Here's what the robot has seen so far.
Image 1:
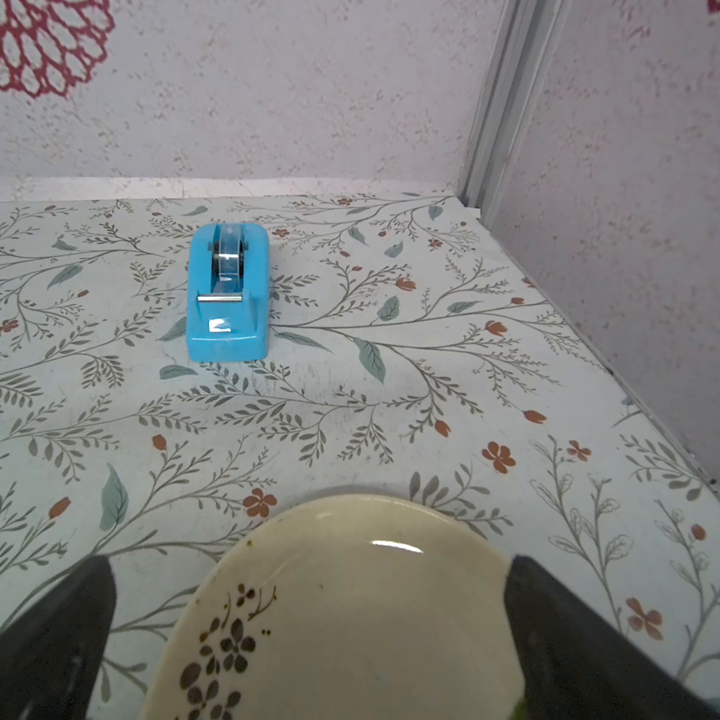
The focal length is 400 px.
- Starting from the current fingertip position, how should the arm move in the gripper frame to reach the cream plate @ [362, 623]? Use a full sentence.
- From the current fingertip position, the cream plate @ [362, 623] is reached by moving 2.0 centimeters to the right, 7.2 centimeters down and 3.6 centimeters forward.
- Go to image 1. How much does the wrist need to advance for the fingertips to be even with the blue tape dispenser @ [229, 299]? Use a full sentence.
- Depth-wise, along the approach, the blue tape dispenser @ [229, 299] lies in front of the fingers by 16.2 centimeters.
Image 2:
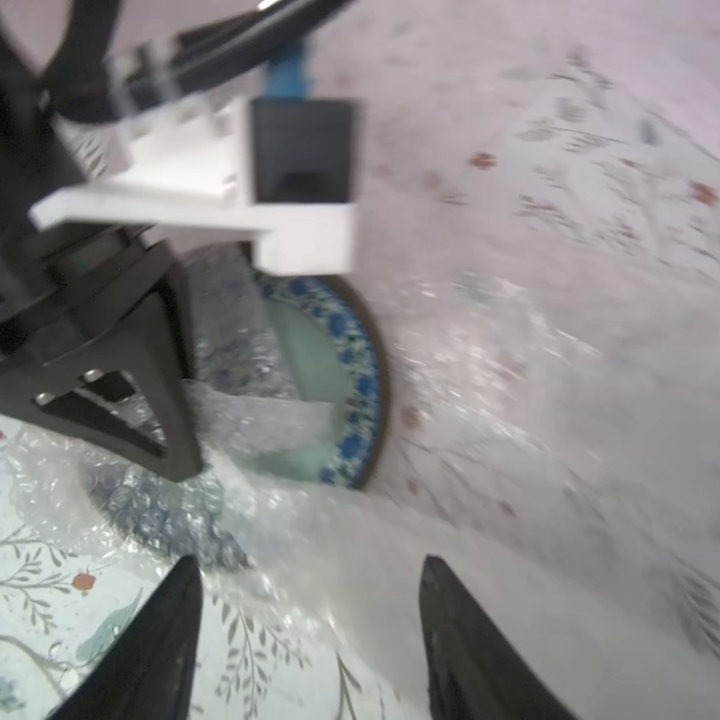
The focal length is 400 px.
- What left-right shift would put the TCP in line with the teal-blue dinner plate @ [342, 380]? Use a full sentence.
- The side-to-side move that centers the gripper on the teal-blue dinner plate @ [342, 380] is 1.5 centimeters to the right.
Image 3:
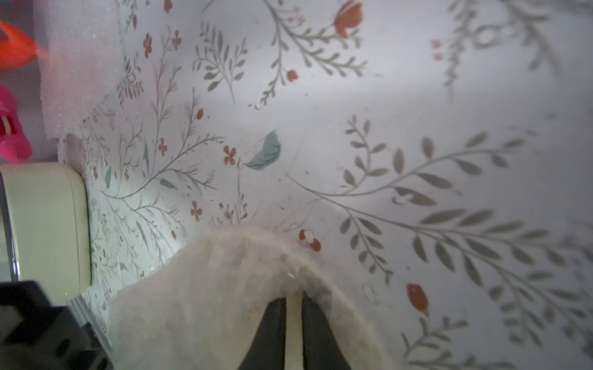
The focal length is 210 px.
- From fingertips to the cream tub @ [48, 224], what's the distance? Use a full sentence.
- The gap between the jaw tips and the cream tub @ [48, 224] is about 38.3 centimeters.
